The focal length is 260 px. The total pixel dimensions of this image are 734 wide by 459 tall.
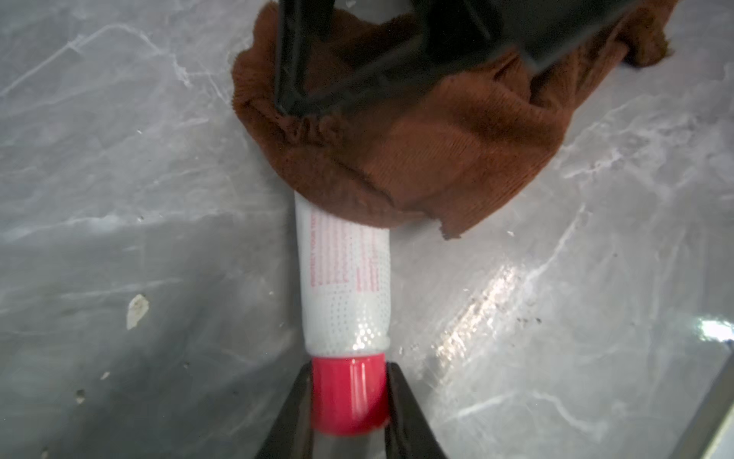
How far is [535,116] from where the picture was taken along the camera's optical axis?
9.9 centimetres

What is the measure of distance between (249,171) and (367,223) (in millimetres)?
65

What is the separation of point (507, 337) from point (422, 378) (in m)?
0.04

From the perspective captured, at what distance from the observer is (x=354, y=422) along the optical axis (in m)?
0.08

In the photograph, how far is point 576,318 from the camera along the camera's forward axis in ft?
0.36

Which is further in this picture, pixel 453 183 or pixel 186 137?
pixel 186 137

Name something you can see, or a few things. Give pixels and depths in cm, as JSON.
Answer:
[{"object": "white toothpaste tube", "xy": [345, 277], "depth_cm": 9.3}, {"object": "brown cloth", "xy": [416, 158], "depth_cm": 9.5}, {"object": "red cap", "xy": [349, 397], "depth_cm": 8.3}]

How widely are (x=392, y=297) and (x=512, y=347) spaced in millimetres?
54

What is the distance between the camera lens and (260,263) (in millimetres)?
114

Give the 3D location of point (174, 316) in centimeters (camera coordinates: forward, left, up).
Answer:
(11.0, 7.8, -3.5)

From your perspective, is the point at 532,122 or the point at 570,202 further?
the point at 570,202

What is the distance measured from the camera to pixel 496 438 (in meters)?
0.10

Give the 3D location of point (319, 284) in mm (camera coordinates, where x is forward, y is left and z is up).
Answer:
(94, 14, -18)

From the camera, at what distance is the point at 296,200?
0.11 m

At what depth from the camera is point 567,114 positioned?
11.0 cm

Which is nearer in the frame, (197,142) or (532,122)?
(532,122)

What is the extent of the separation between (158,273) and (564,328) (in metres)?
0.18

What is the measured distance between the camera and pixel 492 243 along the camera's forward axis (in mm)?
116
